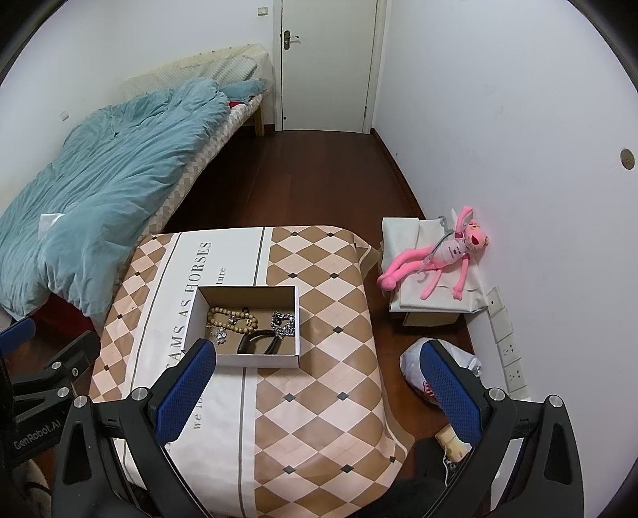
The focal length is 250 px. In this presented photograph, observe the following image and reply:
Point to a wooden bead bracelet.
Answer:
[231, 319]

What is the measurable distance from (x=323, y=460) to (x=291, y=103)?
2.45 m

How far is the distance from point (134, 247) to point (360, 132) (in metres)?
2.29

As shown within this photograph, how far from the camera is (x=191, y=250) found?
533mm

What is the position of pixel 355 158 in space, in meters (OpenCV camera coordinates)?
(0.302, -0.890, 1.783)

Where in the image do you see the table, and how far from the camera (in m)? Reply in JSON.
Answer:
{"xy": [327, 279], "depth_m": 0.497}

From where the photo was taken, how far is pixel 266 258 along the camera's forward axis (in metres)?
0.53

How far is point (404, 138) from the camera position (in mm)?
1395

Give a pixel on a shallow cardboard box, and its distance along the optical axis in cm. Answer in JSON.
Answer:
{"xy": [259, 361], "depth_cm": 34.4}

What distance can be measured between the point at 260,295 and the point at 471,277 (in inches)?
29.25

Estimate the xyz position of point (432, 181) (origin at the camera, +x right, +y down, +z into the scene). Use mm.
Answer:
(585, -454, 1089)

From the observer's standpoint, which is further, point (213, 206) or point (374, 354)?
point (213, 206)

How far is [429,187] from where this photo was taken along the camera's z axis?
3.720 ft

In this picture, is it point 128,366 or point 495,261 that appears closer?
point 128,366

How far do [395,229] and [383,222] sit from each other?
70 mm

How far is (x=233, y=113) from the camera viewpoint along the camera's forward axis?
1.20 metres

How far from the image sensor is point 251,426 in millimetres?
316

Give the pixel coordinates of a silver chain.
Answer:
[283, 323]

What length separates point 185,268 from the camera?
19.70 inches

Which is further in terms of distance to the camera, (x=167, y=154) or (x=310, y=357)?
(x=167, y=154)

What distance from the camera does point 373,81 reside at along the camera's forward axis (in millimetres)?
1691

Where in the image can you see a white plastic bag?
(415, 367)

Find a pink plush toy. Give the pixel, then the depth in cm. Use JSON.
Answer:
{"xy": [443, 251], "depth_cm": 80.0}
